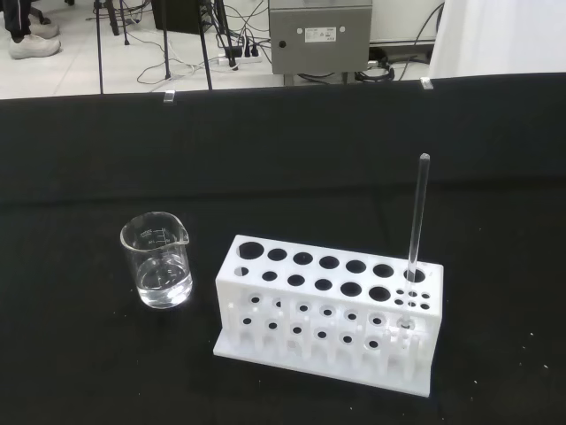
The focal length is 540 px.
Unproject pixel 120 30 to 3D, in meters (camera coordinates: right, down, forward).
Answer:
(-0.970, -1.078, 3.210)

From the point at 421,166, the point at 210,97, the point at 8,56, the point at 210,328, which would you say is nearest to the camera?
the point at 421,166

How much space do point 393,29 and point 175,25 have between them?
1.24m

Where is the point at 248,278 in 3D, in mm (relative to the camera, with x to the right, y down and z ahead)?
(-39, 68, 559)

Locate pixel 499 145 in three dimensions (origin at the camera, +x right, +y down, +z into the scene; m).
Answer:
(0.348, -0.110, 0.887)

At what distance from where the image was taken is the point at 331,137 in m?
0.92

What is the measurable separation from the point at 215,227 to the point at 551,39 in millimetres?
948

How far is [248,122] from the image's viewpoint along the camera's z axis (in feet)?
3.18

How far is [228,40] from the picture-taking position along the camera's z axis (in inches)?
109.18

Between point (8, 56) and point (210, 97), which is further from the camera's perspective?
point (8, 56)

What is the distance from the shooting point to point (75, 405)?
0.55 metres

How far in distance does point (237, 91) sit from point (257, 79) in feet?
5.65

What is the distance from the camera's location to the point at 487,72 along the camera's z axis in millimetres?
1462

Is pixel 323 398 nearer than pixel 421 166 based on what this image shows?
No

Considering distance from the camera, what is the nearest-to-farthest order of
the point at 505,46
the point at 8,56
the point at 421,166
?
the point at 421,166 < the point at 505,46 < the point at 8,56

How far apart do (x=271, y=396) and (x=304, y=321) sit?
3.21 inches

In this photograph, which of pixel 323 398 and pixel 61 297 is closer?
pixel 323 398

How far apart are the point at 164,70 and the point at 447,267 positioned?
242.3 centimetres

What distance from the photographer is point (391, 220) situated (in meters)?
0.75

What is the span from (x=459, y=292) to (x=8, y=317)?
0.54m

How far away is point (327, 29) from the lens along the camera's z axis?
239.3 centimetres

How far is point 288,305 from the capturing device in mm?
555

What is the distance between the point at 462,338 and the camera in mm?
601
